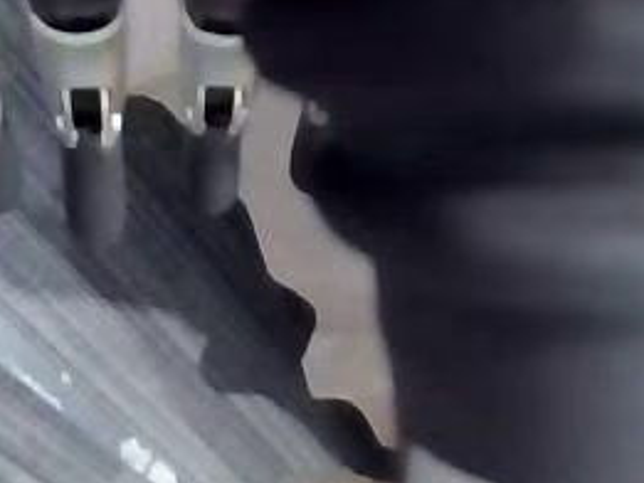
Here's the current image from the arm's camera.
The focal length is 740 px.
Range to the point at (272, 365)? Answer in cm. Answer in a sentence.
The camera sees the point at (272, 365) at a depth of 83.4 centimeters.

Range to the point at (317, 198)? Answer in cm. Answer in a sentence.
The camera sees the point at (317, 198) at a depth of 6.9 centimeters.

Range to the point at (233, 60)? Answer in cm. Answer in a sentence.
The camera sees the point at (233, 60) at a depth of 13.9 centimeters.

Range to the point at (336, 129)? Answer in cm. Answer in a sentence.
The camera sees the point at (336, 129) at a depth of 6.3 centimeters.

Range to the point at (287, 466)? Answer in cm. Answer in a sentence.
The camera sees the point at (287, 466) at a depth of 84.2 centimeters.

